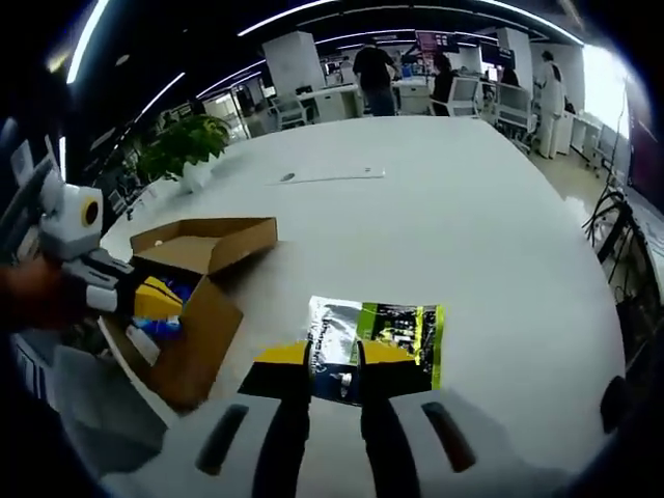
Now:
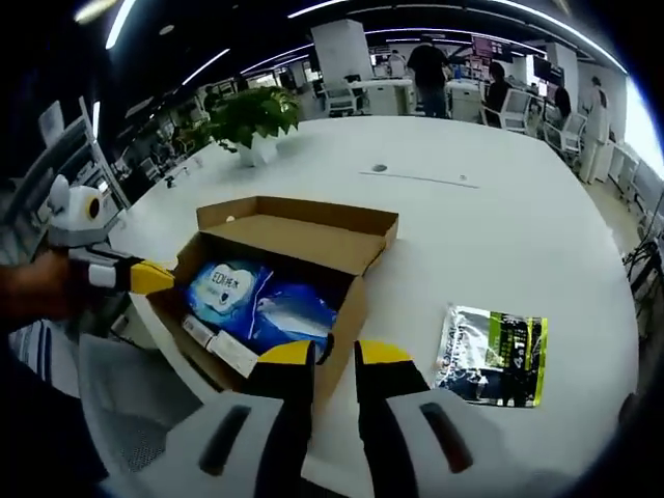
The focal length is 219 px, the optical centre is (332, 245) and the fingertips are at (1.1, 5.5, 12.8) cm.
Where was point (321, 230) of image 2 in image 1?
[207, 242]
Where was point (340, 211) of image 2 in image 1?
[233, 223]
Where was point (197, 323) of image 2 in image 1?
[133, 329]
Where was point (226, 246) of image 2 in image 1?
[151, 265]
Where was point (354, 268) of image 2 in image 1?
[207, 269]
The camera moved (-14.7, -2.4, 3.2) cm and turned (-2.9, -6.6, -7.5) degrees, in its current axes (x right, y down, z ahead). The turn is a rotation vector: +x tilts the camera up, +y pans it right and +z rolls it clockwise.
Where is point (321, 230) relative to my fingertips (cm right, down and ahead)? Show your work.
Same point in image 1: (207, 242)
Lens distortion: too large to triangulate
Depth ~ 35.1 cm
Right of the camera = (x - centre x) * depth / focal length = (321 - 332) * 35.1 / 219 = -1.8 cm
Down from the camera = (y - centre y) * depth / focal length = (230 - 245) * 35.1 / 219 = -2.4 cm
Offset = (right, down, depth) - fingertips = (-1.8, -2.4, 35.1) - (1.1, 5.5, 12.8) = (-2.9, -7.9, 22.3) cm
Would closing now pinch that exact spot? no
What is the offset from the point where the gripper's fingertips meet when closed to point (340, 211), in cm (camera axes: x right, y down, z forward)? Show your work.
Same point in image 1: (233, 223)
Lens distortion: too large to triangulate
Depth ~ 36.3 cm
Right of the camera ~ 1.3 cm
Down from the camera ~ -5.8 cm
Offset = (right, down, depth) - fingertips = (1.3, -5.8, 36.3) - (1.1, 5.5, 12.8) = (0.2, -11.3, 23.5) cm
Would closing now pinch that exact spot? no
